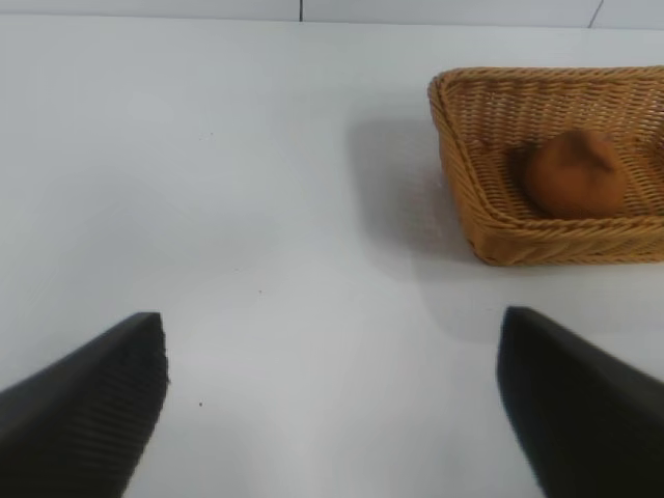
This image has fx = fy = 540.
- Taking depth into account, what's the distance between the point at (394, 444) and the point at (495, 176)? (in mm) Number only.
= 264
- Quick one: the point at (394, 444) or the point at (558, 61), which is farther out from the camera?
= point at (558, 61)
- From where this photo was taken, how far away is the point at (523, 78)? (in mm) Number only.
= 477
